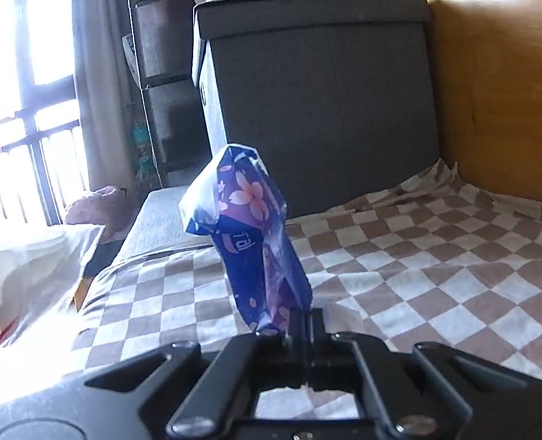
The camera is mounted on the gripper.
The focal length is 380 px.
Operator: Less than 120 cm between the lens and the spot at (233,71)?
Robot: yes
Operator: Is the spot at (499,153) less than 70 cm away from where the picture was taken?
Robot: yes
Operator: If you stretched a string from the spot at (233,71) straight to the spot at (499,153), how long would it be? Roughly is fine.
Robot: Somewhere around 40 cm.
Operator: How far off is the spot at (115,133) from the spot at (228,306)? Roughly is fine.
Robot: Just about 153 cm.
Operator: which of the spot at (180,140) and the spot at (335,354) does the camera see from farther away
Robot: The spot at (180,140), it's more distant.
